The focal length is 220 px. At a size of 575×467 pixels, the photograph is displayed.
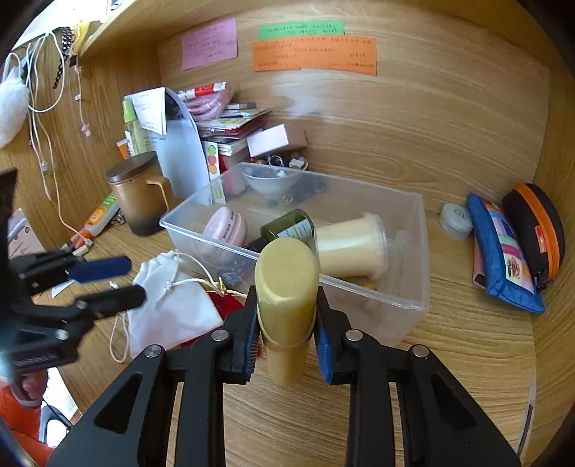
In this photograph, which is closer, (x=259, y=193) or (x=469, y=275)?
(x=469, y=275)

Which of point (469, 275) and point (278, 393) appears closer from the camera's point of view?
point (278, 393)

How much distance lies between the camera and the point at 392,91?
24.6 centimetres

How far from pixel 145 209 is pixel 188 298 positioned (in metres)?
0.19

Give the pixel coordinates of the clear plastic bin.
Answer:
(413, 302)

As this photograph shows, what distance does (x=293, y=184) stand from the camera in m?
0.30

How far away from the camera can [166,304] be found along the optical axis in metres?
0.17

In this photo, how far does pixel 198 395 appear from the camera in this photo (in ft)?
0.16

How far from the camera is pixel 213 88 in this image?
0.984 feet

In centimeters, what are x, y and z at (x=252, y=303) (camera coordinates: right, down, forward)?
(-1.4, 2.9, 9.8)

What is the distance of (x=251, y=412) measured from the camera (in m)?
0.14

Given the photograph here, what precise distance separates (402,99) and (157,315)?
0.40m

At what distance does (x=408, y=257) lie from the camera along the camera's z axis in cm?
21.0

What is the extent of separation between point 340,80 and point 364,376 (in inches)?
14.20

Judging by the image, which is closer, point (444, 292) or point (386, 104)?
point (444, 292)

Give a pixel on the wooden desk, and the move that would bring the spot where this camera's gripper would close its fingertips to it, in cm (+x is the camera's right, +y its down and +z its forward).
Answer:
(449, 359), offset (16.2, 8.2, 1.9)

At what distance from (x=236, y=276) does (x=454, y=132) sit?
1.191ft

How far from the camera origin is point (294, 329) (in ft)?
0.28

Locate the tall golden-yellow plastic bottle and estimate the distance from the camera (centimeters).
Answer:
[286, 298], 7.6 centimeters

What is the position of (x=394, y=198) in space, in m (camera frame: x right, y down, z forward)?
(0.133, -0.049, 0.241)

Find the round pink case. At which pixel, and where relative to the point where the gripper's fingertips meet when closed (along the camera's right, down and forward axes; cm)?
[226, 228], offset (-5.9, -4.7, 9.3)
